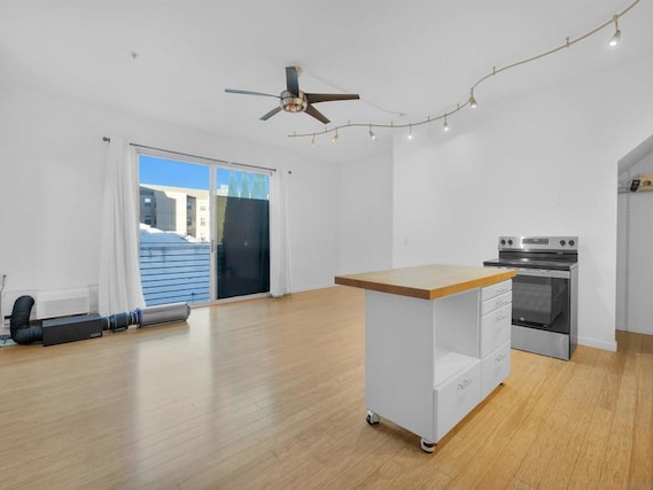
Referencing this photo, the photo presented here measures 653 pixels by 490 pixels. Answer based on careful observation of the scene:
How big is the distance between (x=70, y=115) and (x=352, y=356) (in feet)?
14.8

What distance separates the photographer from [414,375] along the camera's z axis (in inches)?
63.7

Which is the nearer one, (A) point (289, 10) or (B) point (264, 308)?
(A) point (289, 10)

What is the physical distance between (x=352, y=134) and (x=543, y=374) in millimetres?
4172

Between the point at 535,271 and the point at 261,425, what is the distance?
2.77m

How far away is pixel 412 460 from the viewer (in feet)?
5.09

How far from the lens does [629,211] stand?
356cm

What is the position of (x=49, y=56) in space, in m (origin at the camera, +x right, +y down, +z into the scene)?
(-2.66, -1.80, 2.84)

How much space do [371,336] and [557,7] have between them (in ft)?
9.11

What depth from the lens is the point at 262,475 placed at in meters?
1.44

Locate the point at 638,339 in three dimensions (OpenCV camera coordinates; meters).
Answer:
(3.38, 1.02, 3.38)

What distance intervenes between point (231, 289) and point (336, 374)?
344cm

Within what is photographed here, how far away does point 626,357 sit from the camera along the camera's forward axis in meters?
2.90

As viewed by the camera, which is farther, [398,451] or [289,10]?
[289,10]

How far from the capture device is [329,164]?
7.08 meters

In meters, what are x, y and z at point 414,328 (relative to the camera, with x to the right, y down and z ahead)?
(0.46, 0.44, 1.60)

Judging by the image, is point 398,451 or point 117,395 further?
point 117,395

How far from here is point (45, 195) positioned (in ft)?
11.9

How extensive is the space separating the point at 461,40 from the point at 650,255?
10.4 ft

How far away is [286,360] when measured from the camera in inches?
110

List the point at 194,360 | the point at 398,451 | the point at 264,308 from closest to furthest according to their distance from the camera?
the point at 398,451 → the point at 194,360 → the point at 264,308

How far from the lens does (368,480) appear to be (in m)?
1.42

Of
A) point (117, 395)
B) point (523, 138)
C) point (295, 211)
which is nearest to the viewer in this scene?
point (117, 395)
